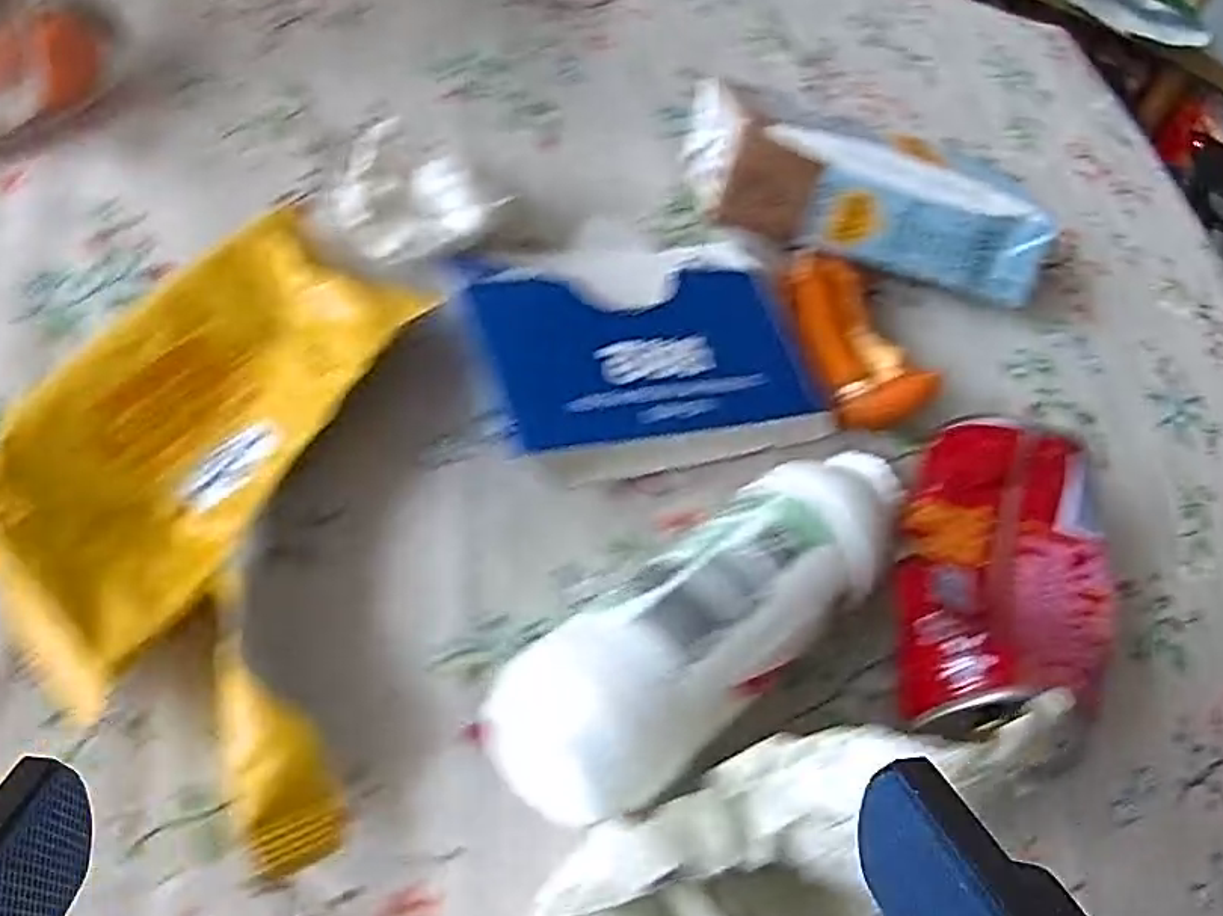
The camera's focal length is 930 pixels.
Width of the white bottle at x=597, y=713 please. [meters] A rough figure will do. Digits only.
0.03
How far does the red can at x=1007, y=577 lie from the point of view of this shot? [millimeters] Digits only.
201
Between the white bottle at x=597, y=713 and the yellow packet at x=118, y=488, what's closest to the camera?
white bottle
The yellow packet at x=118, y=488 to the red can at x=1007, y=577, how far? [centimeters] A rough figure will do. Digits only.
21
